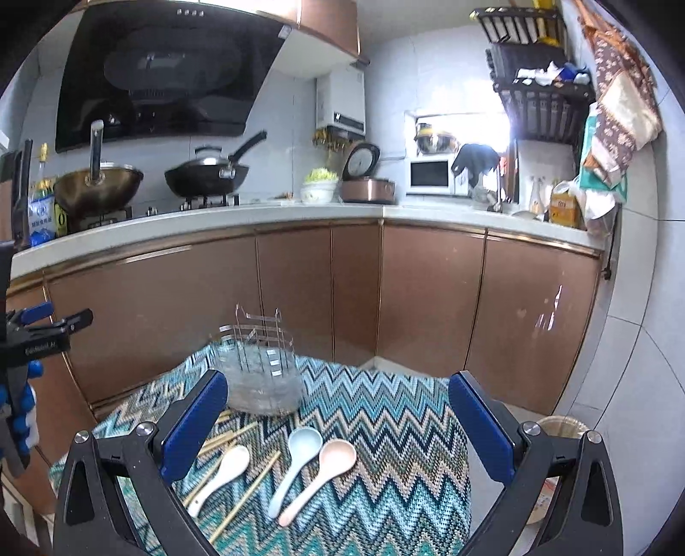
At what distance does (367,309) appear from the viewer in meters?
1.152

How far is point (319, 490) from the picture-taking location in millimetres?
272

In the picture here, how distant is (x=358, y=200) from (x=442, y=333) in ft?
2.902

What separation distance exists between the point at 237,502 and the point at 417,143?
1739 millimetres

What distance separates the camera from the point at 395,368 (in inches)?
48.96

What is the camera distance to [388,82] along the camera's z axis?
134.0cm

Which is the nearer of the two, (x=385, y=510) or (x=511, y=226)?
(x=385, y=510)

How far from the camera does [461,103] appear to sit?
3.666 ft

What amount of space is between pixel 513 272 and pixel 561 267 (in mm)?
188

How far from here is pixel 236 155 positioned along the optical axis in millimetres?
672

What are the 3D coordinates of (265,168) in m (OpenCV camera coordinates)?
(-0.382, -0.678, 1.219)

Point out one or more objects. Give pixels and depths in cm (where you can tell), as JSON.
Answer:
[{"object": "tiled wall", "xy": [641, 342]}, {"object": "white spoon", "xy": [222, 473], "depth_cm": 27.7}, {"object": "white counter", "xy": [214, 223], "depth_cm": 56.7}, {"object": "pink spoon", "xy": [323, 475], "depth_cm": 29.2}, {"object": "zigzag cloth", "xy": [385, 432], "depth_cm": 37.3}, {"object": "clear utensil holder", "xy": [261, 377]}]

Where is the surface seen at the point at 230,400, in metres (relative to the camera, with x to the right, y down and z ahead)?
(-0.188, 0.177, 0.408)

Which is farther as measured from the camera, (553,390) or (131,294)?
(553,390)

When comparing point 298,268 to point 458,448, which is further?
point 298,268

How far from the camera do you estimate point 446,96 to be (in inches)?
45.45

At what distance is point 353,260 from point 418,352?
50.6 centimetres

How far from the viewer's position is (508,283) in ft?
2.606
